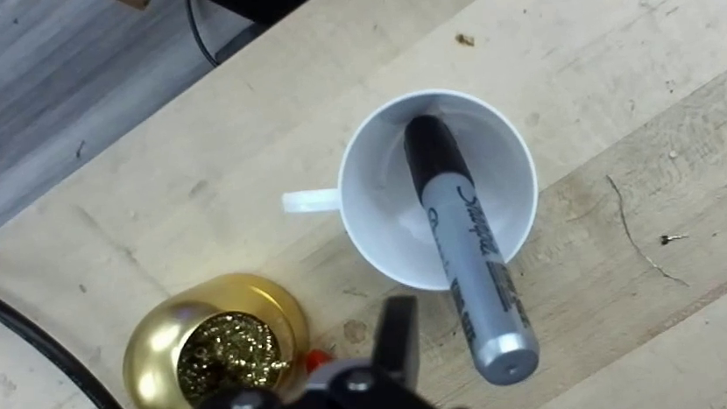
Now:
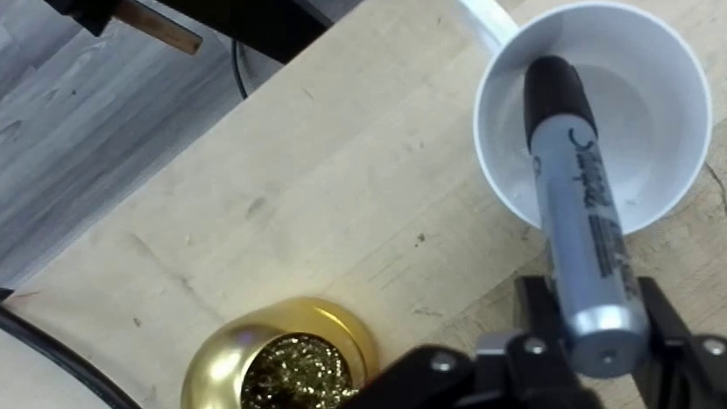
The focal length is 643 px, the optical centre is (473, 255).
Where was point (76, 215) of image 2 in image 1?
[19, 151]
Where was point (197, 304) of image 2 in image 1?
[141, 275]
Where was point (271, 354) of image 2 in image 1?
[206, 330]
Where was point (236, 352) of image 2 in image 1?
[174, 327]
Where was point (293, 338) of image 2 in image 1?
[228, 316]
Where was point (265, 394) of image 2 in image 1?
[201, 364]
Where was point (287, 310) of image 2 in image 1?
[224, 288]
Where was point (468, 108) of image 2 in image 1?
hidden
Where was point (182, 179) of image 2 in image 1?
[127, 158]
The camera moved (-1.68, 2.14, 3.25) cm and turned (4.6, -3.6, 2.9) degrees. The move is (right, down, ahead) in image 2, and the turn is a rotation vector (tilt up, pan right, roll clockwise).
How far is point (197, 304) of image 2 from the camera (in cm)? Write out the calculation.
Same point in image 1: (141, 275)
Lens distortion: small
Without the rotation = (141, 275) rotated by (-4.6, 3.6, -2.9) degrees = (191, 341)
Disparity in y = 341 - 304 = 37 px
Pixels from centre = 341 - 255 = 86 px
Depth = (focal length · move down - pixels from centre · move ahead) / disparity = (643 · 2.14 - 86 · 3.25) / 37 = (1376.02 - 279.5) / 37 = 1096.52 / 37 = 29.6 cm
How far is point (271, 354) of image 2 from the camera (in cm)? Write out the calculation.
Same point in image 1: (206, 330)
Lens distortion: small
Without the rotation = (206, 330) rotated by (-4.6, 3.6, -2.9) degrees = (254, 393)
Disparity in y = 393 - 354 = 39 px
Pixels from centre = 393 - 255 = 138 px
Depth = (focal length · move down - pixels from centre · move ahead) / disparity = (643 · 2.14 - 138 · 3.25) / 39 = (1376.02 - 448.5) / 39 = 927.52 / 39 = 23.8 cm
